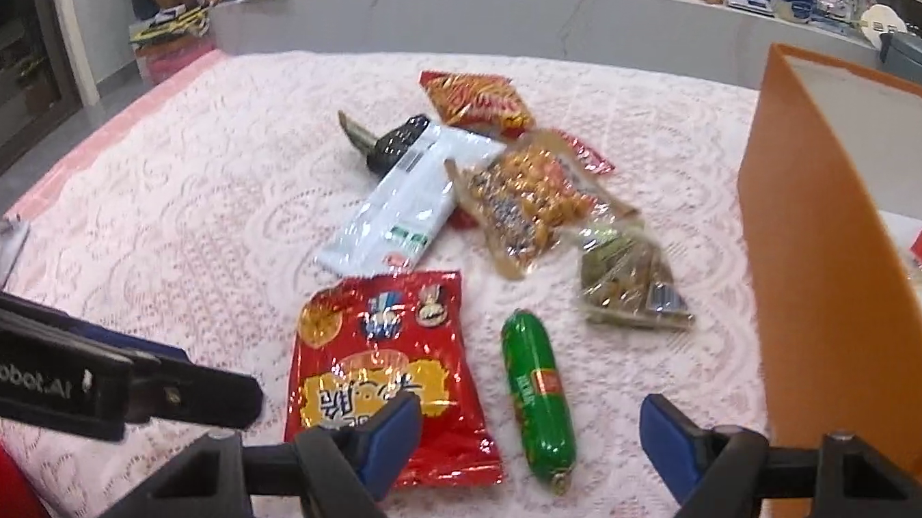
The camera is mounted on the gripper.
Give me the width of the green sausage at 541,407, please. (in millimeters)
22 mm
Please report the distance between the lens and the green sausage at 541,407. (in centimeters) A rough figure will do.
21 cm
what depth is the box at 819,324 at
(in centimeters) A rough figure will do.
18 cm
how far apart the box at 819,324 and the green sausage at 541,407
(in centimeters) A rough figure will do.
12 cm
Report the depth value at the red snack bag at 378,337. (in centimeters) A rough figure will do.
22 cm
